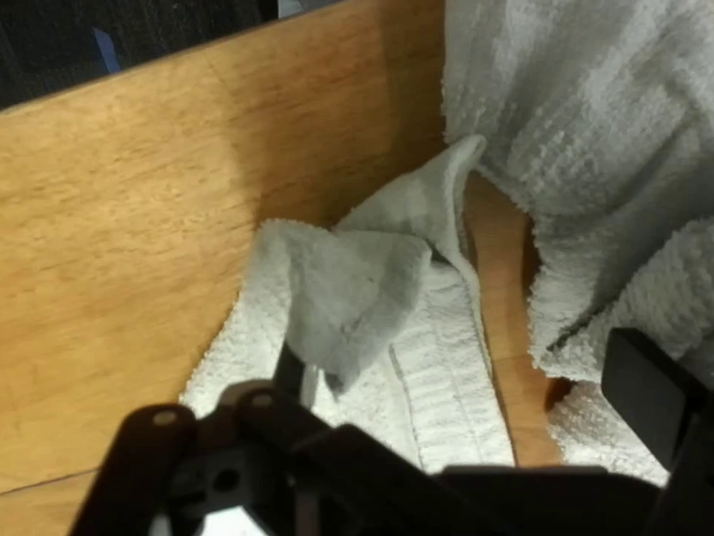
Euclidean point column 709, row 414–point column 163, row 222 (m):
0.165
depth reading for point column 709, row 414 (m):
0.109
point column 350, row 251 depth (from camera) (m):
0.161
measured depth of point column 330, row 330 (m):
0.149
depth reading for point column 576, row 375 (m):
0.183
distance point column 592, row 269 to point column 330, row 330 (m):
0.079
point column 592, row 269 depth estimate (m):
0.161
